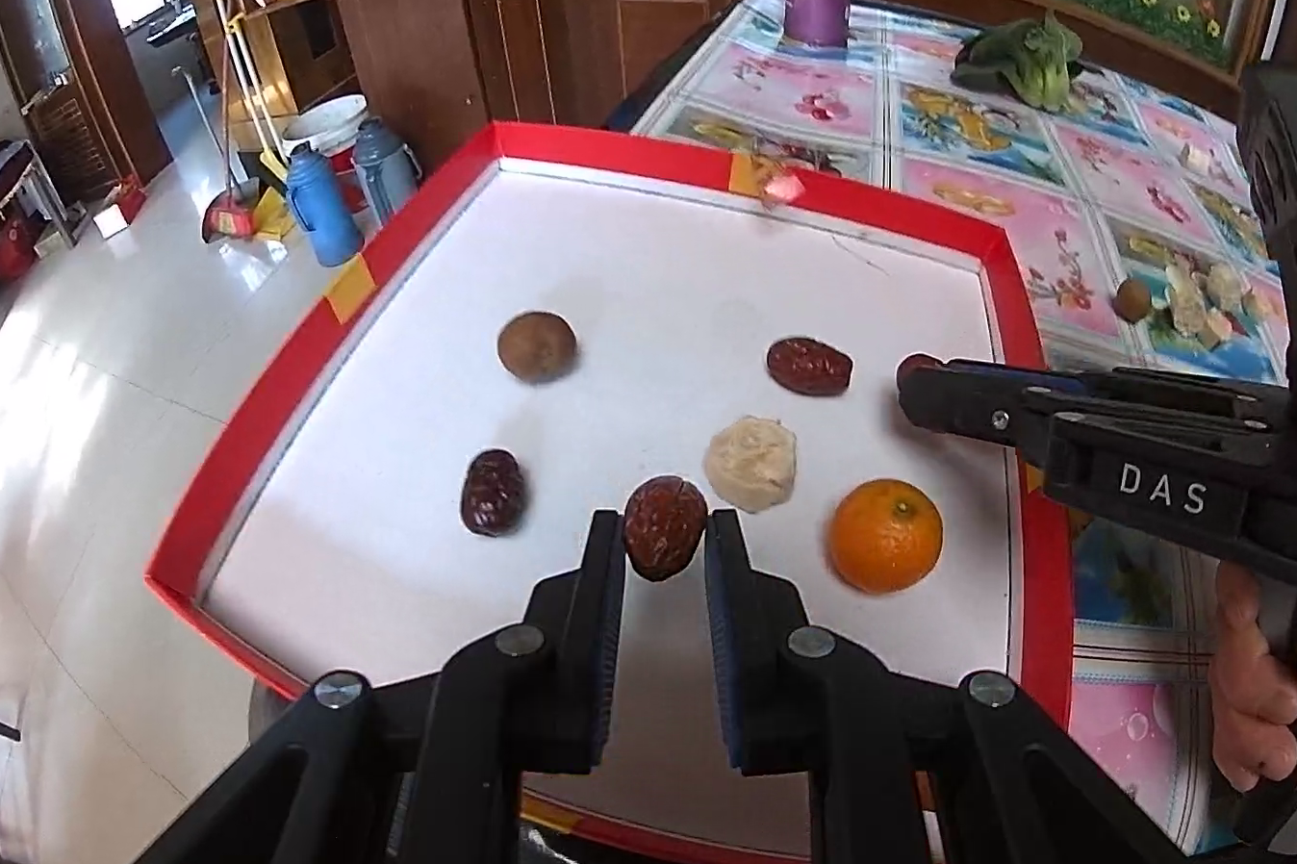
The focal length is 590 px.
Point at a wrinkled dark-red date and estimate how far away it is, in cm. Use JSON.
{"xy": [664, 524], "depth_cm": 11.6}
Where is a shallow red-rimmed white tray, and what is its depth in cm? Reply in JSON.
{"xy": [234, 460], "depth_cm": 16.0}
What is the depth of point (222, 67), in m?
1.366
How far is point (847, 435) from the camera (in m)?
0.193
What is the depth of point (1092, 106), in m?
0.430
